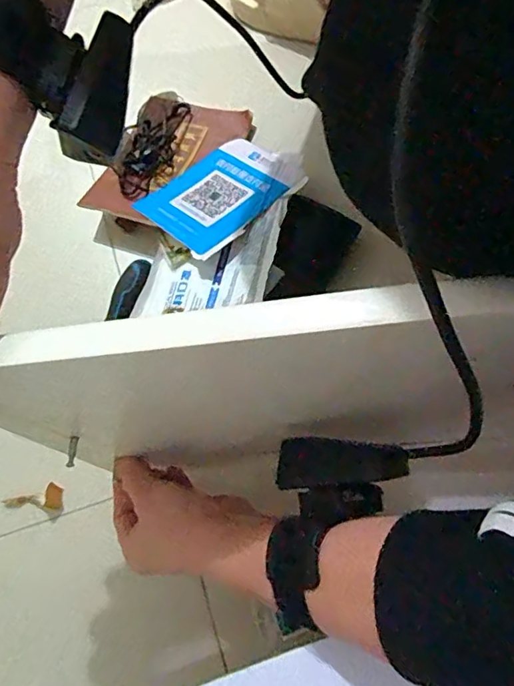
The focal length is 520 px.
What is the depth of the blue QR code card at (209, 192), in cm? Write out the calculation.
Endpoints: (173, 239), (297, 156)
Real size: about 15.2 cm
Size in pixels = sqrt((297 - 173)^2 + (239 - 156)^2) = 149 px
Depth = focal length * real size / size in pixels = 520 * 15.2 / 149 = 53.0 cm
